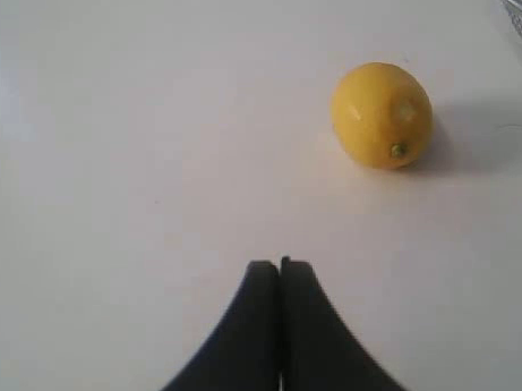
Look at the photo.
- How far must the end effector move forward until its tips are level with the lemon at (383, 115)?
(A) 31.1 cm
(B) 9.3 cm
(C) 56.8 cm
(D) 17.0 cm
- D
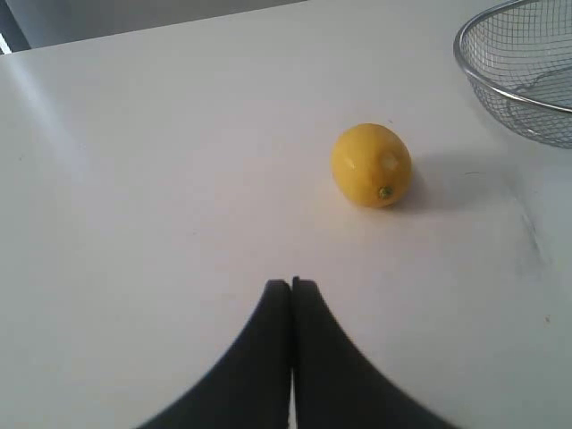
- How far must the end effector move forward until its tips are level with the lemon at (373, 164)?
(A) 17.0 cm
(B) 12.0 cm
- A
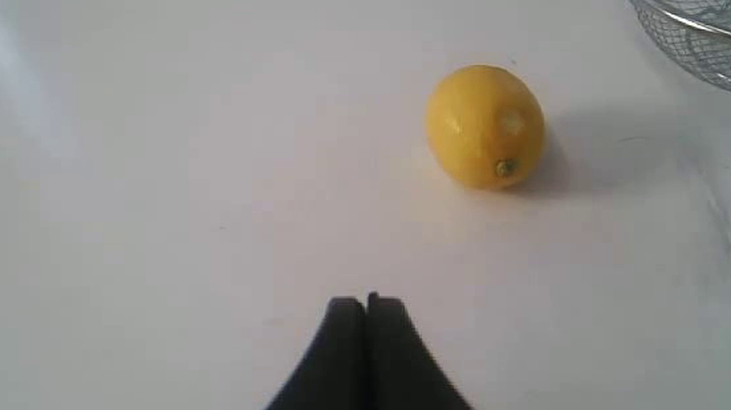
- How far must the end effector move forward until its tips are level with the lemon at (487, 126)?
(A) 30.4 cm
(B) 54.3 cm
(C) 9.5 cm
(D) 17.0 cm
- D
